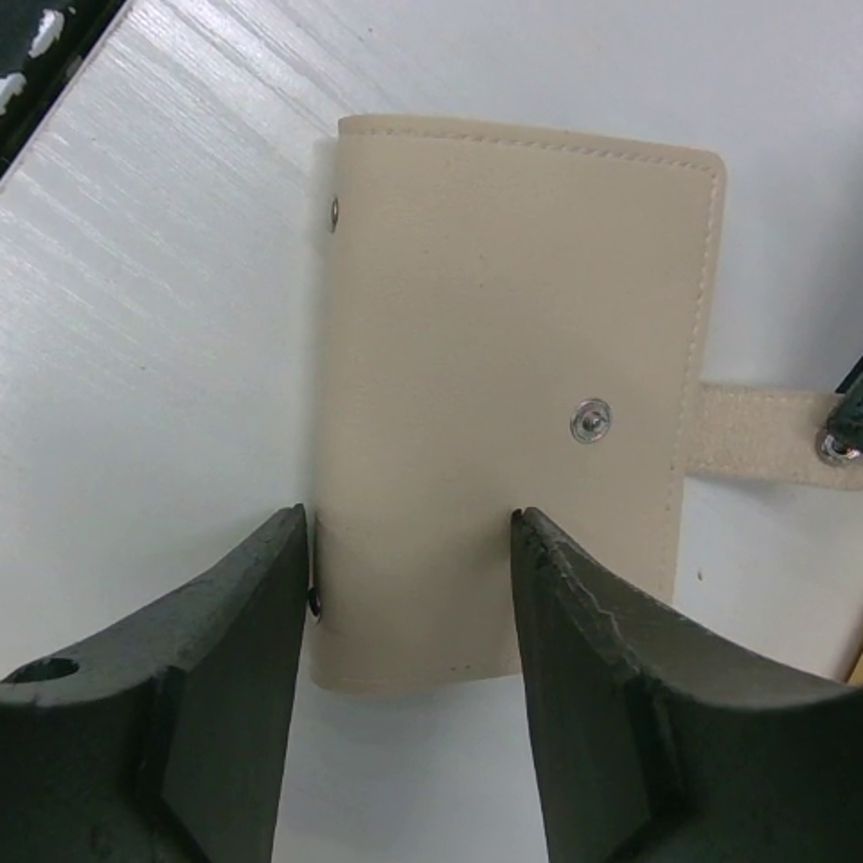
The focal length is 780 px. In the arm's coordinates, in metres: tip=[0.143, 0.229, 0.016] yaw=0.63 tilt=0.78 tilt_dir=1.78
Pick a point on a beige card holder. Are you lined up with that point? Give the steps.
Beige card holder: pixel (522, 256)
Spot straight below the gripper: (406, 521)
Error right in the image ≈ 0.020 m
Error up in the image ≈ 0.050 m
Image right, in the arm's axes = (cos(yaw), sin(yaw)) = (cos(0.63), sin(0.63)) = (0.808, 0.589)
Image up, in the arm's axes = (-sin(yaw), cos(yaw)) = (-0.589, 0.808)
Move = error right · image right + error up · image up = 0.020 · (0.808, 0.589) + 0.050 · (-0.589, 0.808) = (-0.013, 0.052) m
Goal = tip + move = (0.143, 0.229) + (-0.013, 0.052) = (0.130, 0.281) m
Length of the move = √((-0.013)² + 0.052²) = 0.054 m
Lined up (within 0.02 m)? 0.054 ≥ 0.02, so no
